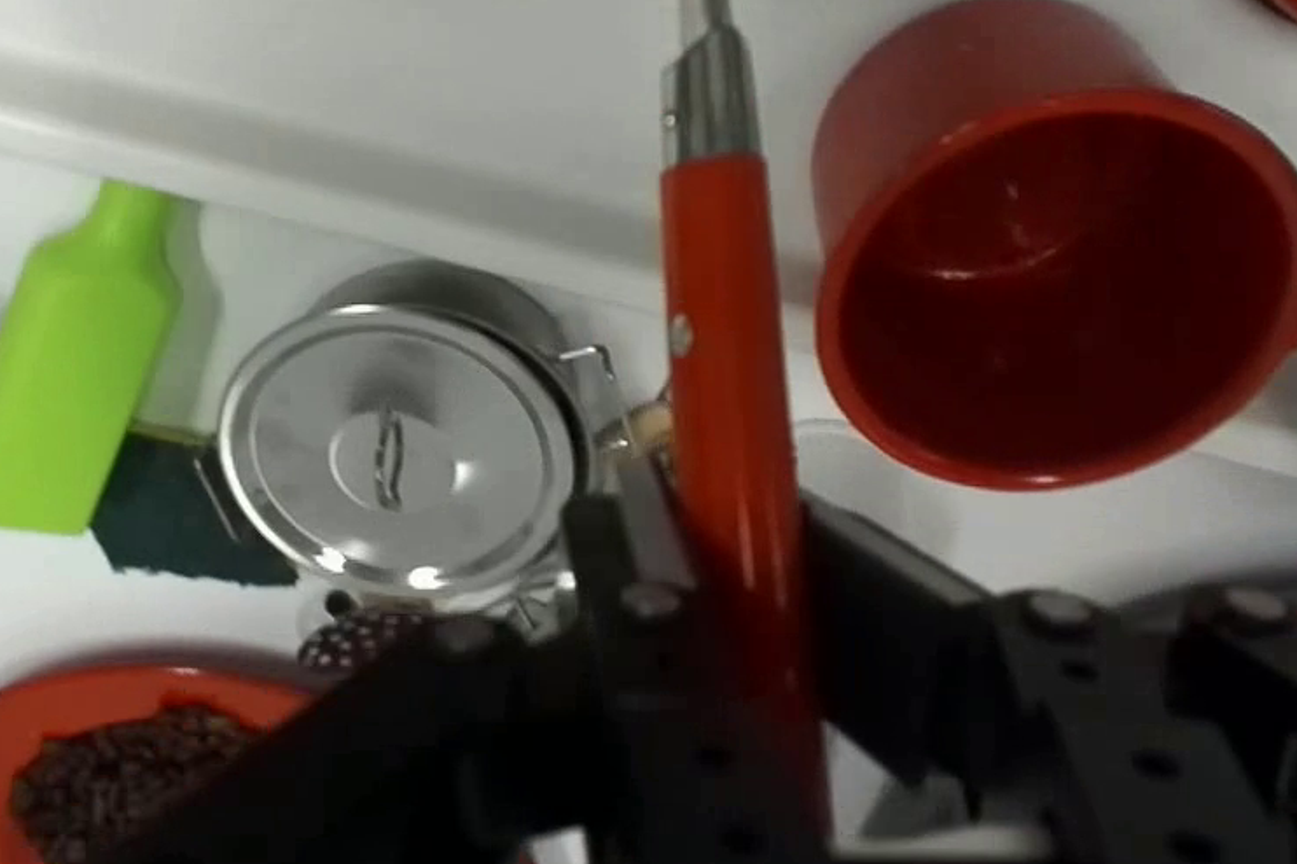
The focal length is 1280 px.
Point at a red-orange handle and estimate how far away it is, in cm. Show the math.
Pixel: (722, 292)
Opposite edges: (675, 441), (790, 430)
Apparent span = sqrt((790 - 675)^2 + (441 - 430)^2) = 116 px
True span: about 1.3 cm
Distance from the camera = focal length * true span / apparent span = 1280 * 1.3 / 116 = 14.3 cm
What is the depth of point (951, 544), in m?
0.391
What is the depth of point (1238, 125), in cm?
22.6
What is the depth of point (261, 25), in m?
0.320
